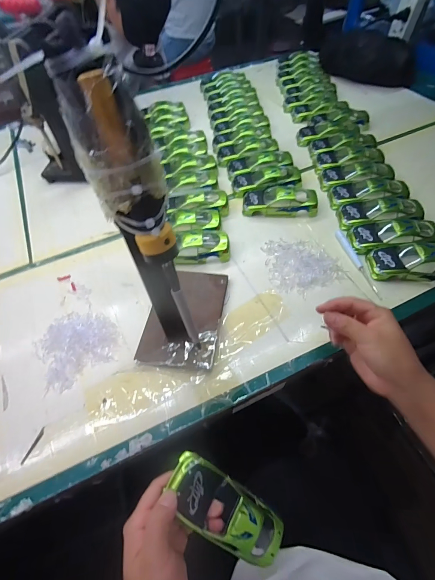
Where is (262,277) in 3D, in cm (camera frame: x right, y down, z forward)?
(6.8, -2.0, 45.4)

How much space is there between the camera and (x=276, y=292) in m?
0.44

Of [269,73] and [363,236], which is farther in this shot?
[269,73]

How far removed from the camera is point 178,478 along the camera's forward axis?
0.27m

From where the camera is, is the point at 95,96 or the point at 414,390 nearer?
the point at 95,96

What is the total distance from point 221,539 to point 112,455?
5.57 inches

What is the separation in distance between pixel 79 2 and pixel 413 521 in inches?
52.50

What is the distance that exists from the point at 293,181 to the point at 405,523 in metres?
0.88

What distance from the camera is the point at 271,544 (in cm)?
29.3

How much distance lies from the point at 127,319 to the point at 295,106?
626 millimetres

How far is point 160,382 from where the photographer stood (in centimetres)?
37.5

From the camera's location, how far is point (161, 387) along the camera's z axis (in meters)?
0.37

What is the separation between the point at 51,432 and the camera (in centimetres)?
34.7

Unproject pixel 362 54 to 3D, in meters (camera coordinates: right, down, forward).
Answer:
(0.355, -0.574, 0.727)

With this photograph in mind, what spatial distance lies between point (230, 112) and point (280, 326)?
54.3 cm

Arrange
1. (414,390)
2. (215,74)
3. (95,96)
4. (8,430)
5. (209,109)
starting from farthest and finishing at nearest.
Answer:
(215,74) > (209,109) > (8,430) > (414,390) > (95,96)

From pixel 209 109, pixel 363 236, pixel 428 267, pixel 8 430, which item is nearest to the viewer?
pixel 8 430

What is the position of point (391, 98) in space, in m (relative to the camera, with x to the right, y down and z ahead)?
(0.412, -0.454, 0.707)

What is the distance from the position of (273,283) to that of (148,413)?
24.6cm

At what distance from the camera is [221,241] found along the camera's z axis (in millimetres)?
466

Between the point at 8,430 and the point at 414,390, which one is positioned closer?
the point at 414,390

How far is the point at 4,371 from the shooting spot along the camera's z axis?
39.4cm

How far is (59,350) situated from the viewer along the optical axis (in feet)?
1.31
